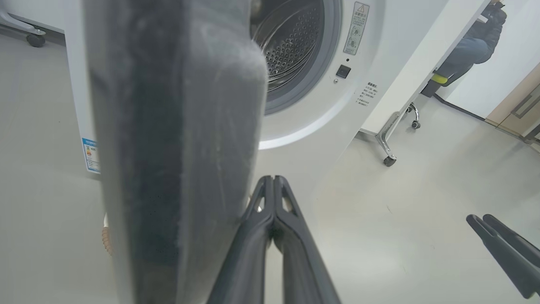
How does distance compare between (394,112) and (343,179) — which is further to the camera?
(394,112)

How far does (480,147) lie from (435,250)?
5.551ft

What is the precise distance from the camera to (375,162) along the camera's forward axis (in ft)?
3.94

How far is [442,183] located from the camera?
1274mm

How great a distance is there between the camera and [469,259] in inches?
35.13

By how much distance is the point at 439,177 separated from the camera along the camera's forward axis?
1318 mm

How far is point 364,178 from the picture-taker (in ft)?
3.48

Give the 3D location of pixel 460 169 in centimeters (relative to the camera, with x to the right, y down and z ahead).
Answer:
(120.1, 11.0, 149.3)

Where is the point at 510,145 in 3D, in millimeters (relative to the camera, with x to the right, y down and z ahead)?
(2532, -68, 2439)

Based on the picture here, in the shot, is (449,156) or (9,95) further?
(449,156)

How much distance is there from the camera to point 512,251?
19.1cm

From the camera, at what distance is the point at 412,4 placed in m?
0.36

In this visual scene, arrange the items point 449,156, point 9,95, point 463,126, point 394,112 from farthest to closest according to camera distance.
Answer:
1. point 463,126
2. point 449,156
3. point 394,112
4. point 9,95

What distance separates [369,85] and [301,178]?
27.0 cm

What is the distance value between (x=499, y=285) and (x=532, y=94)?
2.94 meters

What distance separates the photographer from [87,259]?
48.4 cm

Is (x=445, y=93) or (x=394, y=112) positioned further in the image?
(x=445, y=93)

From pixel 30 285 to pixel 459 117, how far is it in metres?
3.37

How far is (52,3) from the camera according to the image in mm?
887

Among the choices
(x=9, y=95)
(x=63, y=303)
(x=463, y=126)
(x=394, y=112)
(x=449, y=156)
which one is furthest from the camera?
(x=463, y=126)

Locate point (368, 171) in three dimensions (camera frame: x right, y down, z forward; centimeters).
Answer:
(45.2, 9.0, 111.3)

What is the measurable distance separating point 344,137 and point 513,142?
3271 mm

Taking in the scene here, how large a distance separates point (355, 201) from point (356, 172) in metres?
0.19
